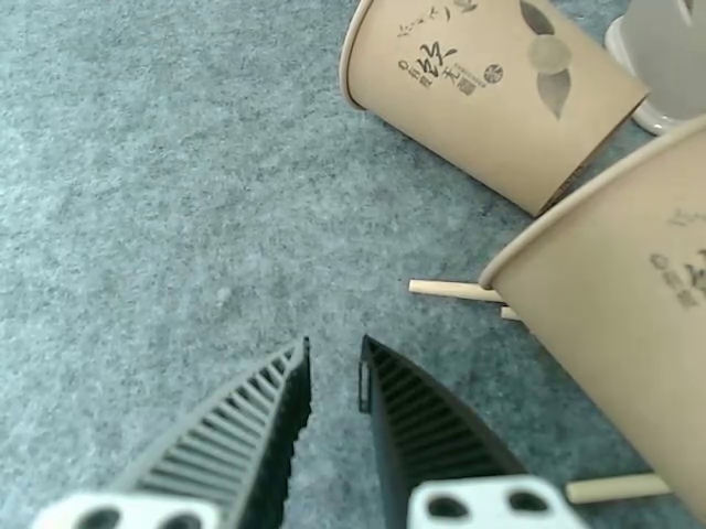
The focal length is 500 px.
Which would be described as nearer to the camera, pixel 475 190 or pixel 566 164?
pixel 566 164

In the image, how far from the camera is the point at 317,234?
0.555 ft

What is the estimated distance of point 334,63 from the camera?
0.19 m

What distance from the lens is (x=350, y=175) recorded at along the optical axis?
0.578 feet

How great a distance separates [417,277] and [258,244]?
5.4 centimetres

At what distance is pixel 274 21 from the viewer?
0.660 ft

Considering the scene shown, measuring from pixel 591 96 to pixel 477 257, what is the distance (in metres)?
0.06

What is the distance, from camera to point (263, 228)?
17.0 cm

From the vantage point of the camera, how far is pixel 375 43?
0.14 m

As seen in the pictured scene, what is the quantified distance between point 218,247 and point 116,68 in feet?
0.28

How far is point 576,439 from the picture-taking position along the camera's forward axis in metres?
0.15

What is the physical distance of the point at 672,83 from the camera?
164 mm

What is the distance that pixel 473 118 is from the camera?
0.458ft

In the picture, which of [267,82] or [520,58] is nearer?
[520,58]

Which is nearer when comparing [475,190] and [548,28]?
[548,28]

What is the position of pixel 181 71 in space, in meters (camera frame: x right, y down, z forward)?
(-0.060, -0.071, 0.193)

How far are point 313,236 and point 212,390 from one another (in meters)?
0.06

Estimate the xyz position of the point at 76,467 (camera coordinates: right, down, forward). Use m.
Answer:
(-0.077, 0.062, 0.147)

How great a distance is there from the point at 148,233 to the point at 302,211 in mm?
53

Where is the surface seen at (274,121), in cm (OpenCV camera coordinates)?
(-2.4, -4.9, 18.5)

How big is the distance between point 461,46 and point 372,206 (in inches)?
2.30
